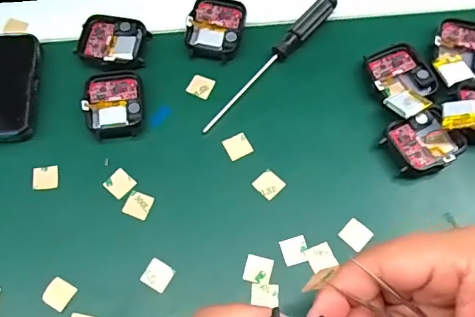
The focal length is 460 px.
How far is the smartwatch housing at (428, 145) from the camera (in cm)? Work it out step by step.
Edges: (399, 173), (459, 130)
Actual span ≈ 4.6 cm
Apparent span = sqrt((459 - 399)^2 + (173 - 130)^2) = 74 px
Distance = focal length * actual span / apparent span = 460 * 4.6 / 74 = 28.6 cm
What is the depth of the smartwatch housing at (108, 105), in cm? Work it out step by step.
Edges: (111, 72), (111, 138)
Actual span ≈ 4.3 cm
Apparent span = 138 - 72 = 66 px
Distance = focal length * actual span / apparent span = 460 * 4.3 / 66 = 30.0 cm
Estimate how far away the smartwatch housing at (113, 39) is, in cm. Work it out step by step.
Edges: (79, 36), (151, 36)
Actual span ≈ 4.9 cm
Apparent span = 151 - 79 = 72 px
Distance = focal length * actual span / apparent span = 460 * 4.9 / 72 = 31.3 cm
